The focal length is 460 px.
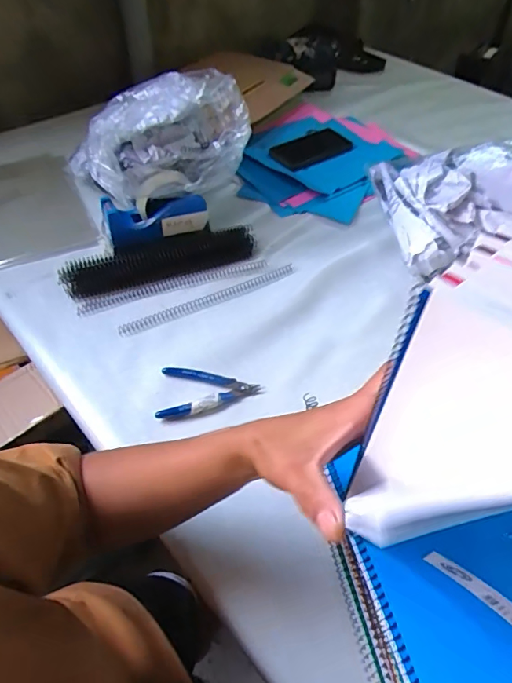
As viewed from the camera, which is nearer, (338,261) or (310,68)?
(338,261)

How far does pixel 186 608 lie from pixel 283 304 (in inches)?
18.76

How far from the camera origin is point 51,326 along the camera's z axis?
635mm

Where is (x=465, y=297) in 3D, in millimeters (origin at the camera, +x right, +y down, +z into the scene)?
(77, -16, 171)

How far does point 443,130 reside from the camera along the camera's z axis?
1105 millimetres

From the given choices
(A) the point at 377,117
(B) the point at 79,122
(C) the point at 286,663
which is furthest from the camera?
(A) the point at 377,117

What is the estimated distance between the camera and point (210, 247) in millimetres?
725

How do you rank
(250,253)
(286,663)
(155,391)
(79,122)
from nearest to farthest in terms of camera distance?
1. (286,663)
2. (155,391)
3. (250,253)
4. (79,122)

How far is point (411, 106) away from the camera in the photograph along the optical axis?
114.8 cm

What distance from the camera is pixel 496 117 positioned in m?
1.068

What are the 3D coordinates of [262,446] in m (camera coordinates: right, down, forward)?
(0.004, 0.070, 0.308)

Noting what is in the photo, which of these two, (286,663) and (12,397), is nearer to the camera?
(286,663)

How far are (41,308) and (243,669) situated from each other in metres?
0.932

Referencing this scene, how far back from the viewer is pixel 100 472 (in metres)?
0.380

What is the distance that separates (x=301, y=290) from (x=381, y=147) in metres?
0.466

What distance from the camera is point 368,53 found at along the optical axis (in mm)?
1276

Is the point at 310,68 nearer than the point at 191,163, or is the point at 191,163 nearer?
the point at 191,163

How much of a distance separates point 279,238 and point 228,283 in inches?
5.65

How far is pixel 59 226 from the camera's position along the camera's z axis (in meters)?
0.758

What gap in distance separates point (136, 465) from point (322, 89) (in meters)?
1.109

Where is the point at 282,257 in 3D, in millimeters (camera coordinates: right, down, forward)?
(41, -132, 728)

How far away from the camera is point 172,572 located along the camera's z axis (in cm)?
74.4

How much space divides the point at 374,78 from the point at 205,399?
1.062 m
